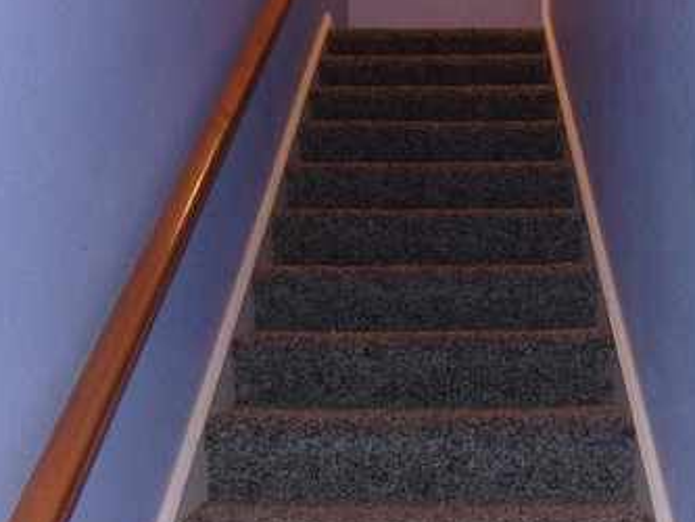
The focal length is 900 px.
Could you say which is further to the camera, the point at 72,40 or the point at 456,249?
the point at 456,249

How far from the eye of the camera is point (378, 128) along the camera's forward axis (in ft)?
9.50

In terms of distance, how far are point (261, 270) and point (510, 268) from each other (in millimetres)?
629

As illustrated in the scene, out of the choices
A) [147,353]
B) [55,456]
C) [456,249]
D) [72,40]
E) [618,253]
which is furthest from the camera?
[456,249]

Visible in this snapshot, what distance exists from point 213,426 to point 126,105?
2.24 ft

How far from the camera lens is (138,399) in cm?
155

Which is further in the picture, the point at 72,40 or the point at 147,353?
the point at 147,353

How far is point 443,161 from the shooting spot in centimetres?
287

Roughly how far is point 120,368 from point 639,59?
3.82ft

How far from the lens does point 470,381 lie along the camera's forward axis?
2.01 m

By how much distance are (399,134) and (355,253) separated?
589mm

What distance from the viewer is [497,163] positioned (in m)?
2.67

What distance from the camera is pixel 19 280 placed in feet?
3.86

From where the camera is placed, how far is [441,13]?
4.58 metres

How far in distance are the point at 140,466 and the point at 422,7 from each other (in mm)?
3495

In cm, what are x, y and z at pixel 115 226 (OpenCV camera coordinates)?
(-36, -5, 147)

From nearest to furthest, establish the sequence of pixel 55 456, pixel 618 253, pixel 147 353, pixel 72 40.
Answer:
1. pixel 55 456
2. pixel 72 40
3. pixel 147 353
4. pixel 618 253

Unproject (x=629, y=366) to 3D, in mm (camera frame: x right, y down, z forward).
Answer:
(583, 218, 1814)

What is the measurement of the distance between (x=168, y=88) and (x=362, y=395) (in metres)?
0.78

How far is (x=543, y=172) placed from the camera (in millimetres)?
2604

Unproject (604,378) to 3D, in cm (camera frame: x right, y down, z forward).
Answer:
(57, 26, 196)

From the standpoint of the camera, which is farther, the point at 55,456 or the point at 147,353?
the point at 147,353

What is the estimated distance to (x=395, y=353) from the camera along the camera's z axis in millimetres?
2028
